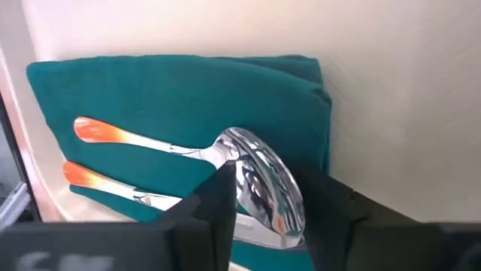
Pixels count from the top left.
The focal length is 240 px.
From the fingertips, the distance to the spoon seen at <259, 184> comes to 1cm.
